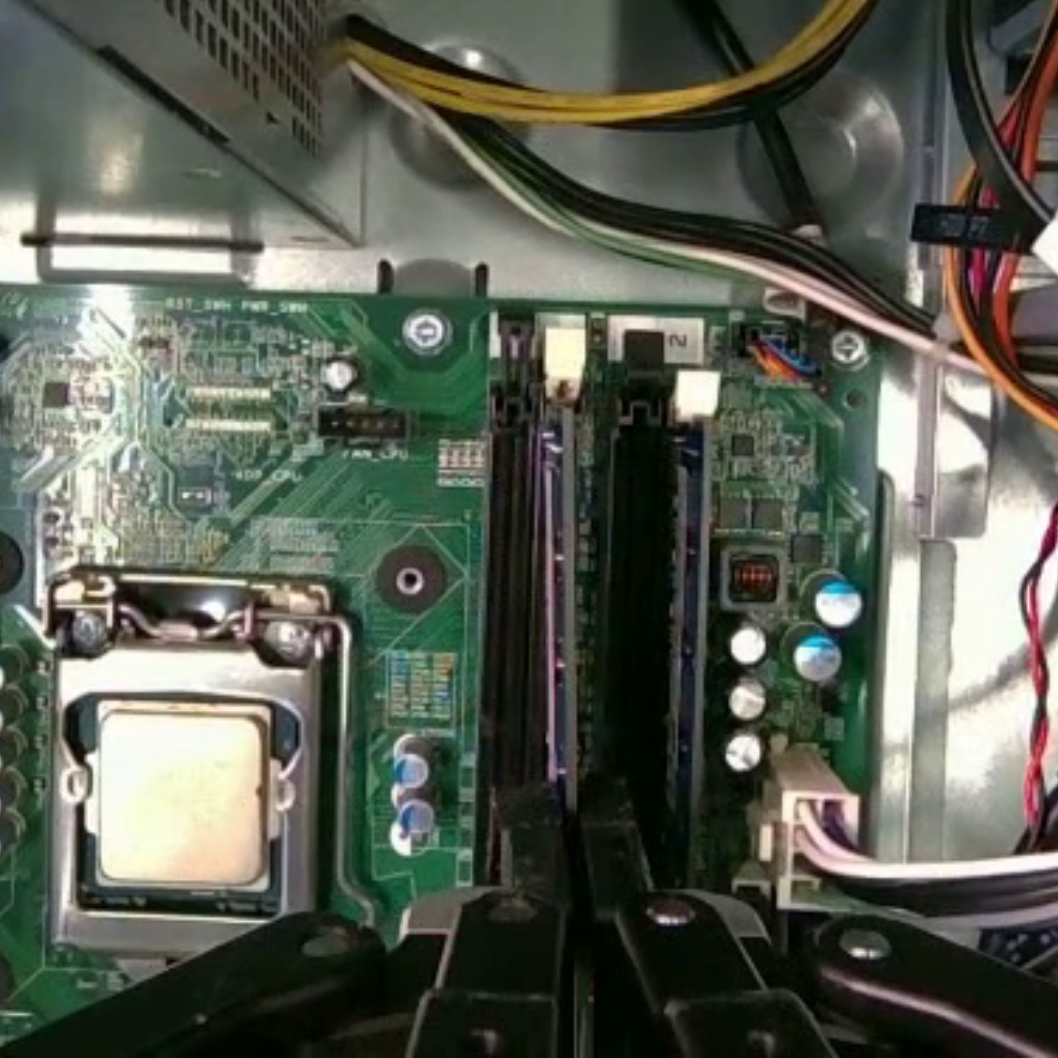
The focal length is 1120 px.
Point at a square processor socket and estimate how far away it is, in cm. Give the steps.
Pixel: (178, 811)
Endpoints: (180, 702), (180, 890)
Size in the image = 890 − 702 = 188 px
Real size ≈ 3.3 cm
Distance = focal length × real size ÷ size in the image = 1120 × 3.3 ÷ 188 = 19.7 cm
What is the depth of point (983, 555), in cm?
20.1
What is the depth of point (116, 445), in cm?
19.5
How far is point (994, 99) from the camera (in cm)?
19.1
